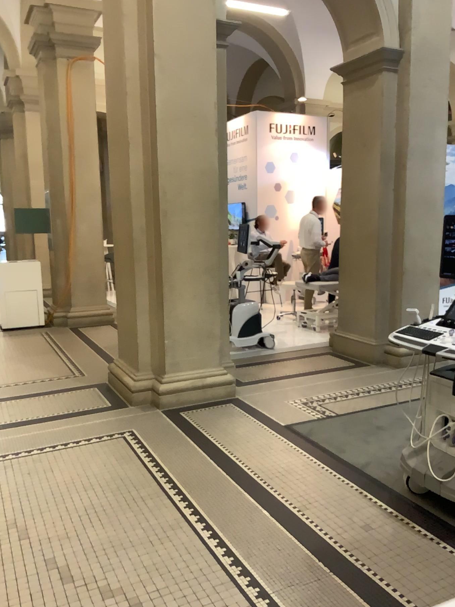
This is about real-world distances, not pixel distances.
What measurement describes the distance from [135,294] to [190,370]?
82cm

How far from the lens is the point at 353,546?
8.32ft

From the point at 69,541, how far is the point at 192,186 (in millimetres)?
2854

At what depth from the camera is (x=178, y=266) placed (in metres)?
4.50

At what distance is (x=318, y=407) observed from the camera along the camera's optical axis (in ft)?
14.5

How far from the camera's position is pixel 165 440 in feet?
12.5

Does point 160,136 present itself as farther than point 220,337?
No

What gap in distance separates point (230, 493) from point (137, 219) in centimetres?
241

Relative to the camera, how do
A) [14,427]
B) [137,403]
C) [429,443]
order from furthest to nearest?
[137,403] → [14,427] → [429,443]

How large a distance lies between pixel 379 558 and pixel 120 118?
3810mm

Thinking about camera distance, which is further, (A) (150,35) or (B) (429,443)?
(A) (150,35)

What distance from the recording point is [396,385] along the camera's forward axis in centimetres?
493

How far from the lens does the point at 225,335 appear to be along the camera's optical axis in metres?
4.81

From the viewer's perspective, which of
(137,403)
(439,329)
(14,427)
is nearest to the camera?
(439,329)

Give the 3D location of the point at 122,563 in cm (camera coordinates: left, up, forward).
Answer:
(48, -119, 245)

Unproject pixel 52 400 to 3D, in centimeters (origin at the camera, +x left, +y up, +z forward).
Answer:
(151, -84, 464)

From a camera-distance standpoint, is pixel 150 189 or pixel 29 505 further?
pixel 150 189

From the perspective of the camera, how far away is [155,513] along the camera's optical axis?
113 inches

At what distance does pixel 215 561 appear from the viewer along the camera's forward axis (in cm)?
245

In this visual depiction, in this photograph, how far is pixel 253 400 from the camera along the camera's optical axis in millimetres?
4607

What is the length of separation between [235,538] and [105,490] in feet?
2.95

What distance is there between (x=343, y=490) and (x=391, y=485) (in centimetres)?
30

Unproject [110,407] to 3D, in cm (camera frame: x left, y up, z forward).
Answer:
(98, -87, 448)
